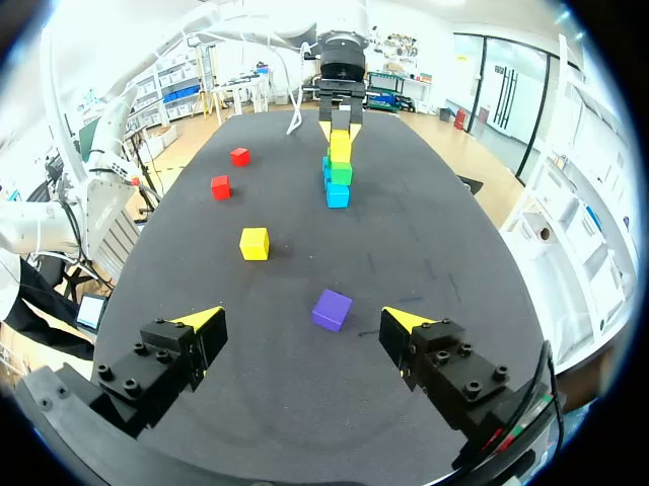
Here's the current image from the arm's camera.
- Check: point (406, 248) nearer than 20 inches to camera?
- Yes
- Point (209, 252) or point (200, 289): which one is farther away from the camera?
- Point (209, 252)
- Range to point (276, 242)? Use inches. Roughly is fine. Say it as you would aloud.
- Eleven inches
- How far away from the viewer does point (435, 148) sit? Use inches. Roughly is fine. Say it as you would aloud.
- Eighty-nine inches
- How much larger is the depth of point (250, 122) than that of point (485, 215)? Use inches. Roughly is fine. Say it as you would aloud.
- Thirteen inches
